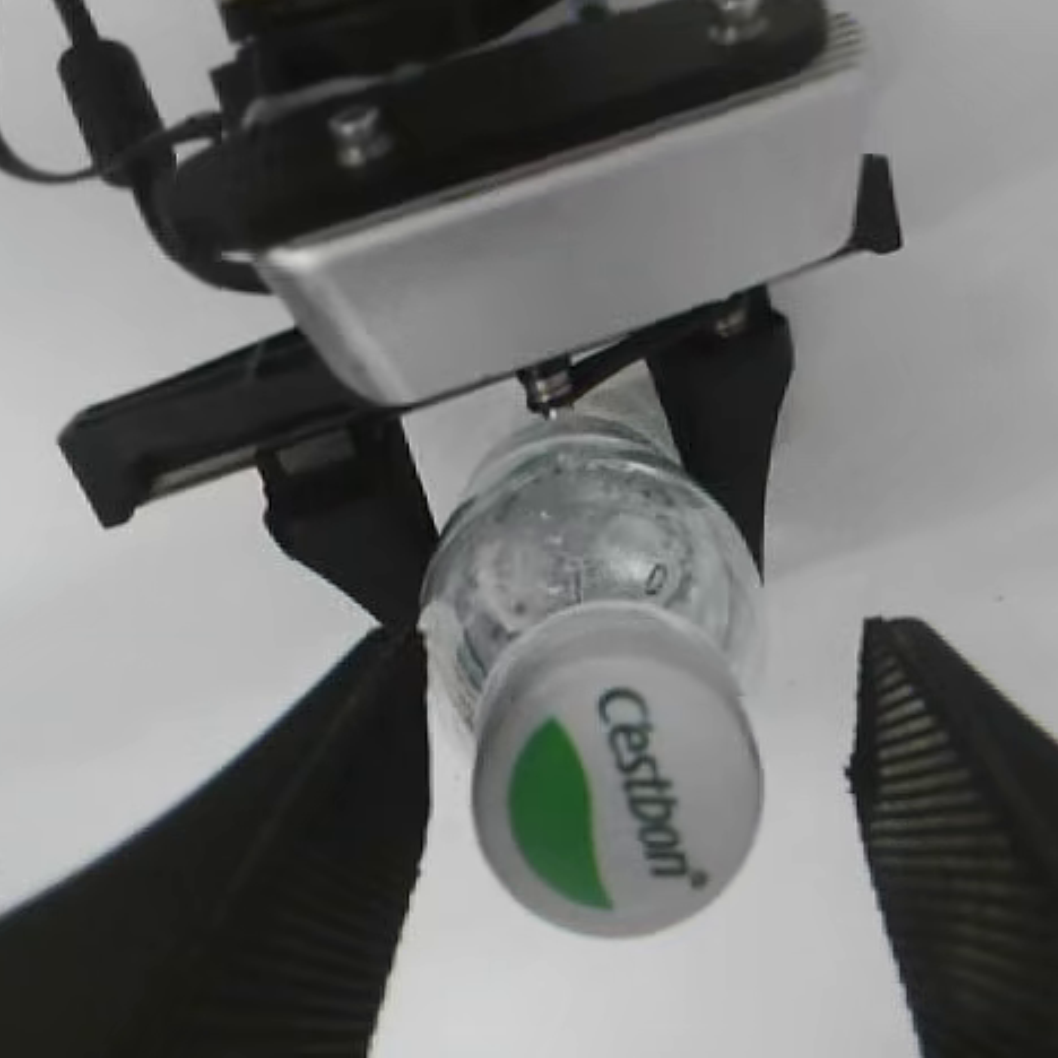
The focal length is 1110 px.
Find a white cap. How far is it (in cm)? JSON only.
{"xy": [616, 799], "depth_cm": 11.2}
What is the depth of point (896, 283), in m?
0.275
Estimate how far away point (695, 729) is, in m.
0.112
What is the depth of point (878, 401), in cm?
27.9
